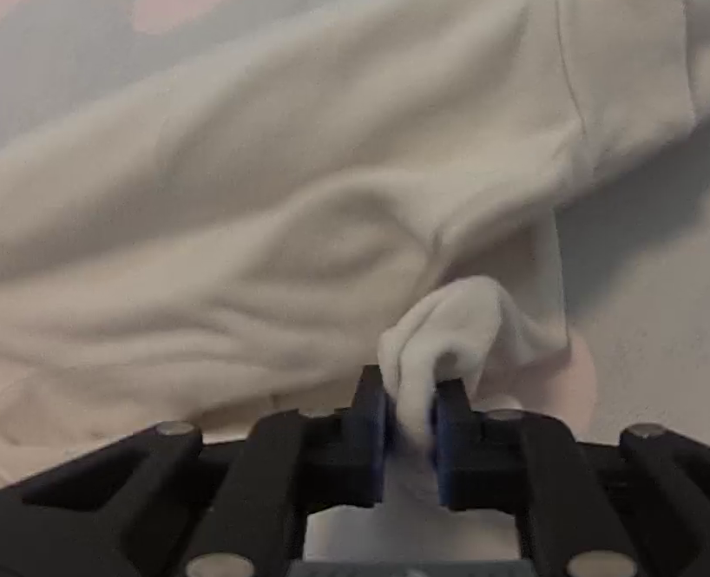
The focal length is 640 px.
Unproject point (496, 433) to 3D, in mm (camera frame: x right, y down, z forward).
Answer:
(21, 22, 96)

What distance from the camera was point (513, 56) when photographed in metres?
0.147

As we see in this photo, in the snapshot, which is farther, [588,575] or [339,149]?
[339,149]

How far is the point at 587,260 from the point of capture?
0.209 m

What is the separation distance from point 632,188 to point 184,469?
18.6 cm

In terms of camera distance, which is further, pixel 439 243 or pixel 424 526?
pixel 424 526

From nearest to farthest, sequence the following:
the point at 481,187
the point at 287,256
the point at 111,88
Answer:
the point at 481,187
the point at 287,256
the point at 111,88

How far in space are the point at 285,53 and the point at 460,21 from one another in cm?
4.6

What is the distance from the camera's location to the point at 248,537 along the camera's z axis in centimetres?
6.6

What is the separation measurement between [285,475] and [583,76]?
0.382ft

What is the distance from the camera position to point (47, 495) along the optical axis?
73 millimetres

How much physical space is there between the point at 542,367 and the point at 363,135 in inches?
3.71

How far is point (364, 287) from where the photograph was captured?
0.563 ft

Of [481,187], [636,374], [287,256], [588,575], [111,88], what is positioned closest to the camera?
[588,575]

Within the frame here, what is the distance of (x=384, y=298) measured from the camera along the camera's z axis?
0.170 m

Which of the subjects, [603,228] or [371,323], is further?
[603,228]

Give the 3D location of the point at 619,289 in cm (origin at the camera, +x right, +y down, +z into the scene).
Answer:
(8.7, 0.1, 20.3)

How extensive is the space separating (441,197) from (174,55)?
21.5cm

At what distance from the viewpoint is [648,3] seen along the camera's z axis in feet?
0.446

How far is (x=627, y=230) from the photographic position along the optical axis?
20.8cm

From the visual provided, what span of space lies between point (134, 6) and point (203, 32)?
66 millimetres

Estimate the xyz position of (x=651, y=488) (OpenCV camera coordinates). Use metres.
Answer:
(0.036, 0.026, 0.073)

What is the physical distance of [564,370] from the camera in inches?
7.79
